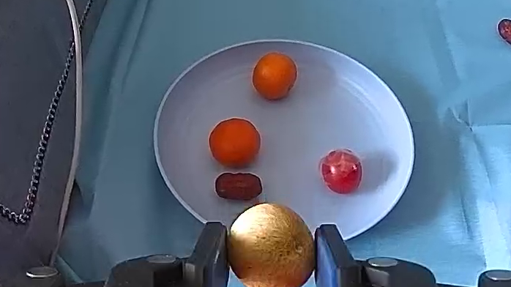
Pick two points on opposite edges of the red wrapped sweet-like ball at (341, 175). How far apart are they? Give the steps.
Physical span ~ 3.3 cm
Opposite edges: (341, 149), (341, 194)
Apparent span = 194 - 149 = 45 px
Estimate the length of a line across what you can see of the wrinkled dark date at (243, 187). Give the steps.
Physical span ~ 3.4 cm
Opposite edges: (215, 187), (262, 187)
Apparent span = 262 - 215 = 47 px
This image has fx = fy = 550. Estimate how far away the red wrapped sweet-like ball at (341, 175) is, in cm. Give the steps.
Distance from the camera = focal length * physical span / apparent span = 550 * 3.3 / 45 = 40.3 cm
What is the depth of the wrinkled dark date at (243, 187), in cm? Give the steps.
Distance from the camera = focal length * physical span / apparent span = 550 * 3.4 / 47 = 39.8 cm
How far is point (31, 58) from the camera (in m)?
0.351
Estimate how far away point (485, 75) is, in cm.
50.8
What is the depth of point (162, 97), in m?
0.442
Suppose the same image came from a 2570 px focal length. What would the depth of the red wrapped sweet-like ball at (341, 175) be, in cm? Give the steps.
Distance from the camera = focal length * physical span / apparent span = 2570 * 3.3 / 45 = 188.5 cm
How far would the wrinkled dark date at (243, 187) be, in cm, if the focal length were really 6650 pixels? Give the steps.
Distance from the camera = focal length * physical span / apparent span = 6650 * 3.4 / 47 = 481.1 cm
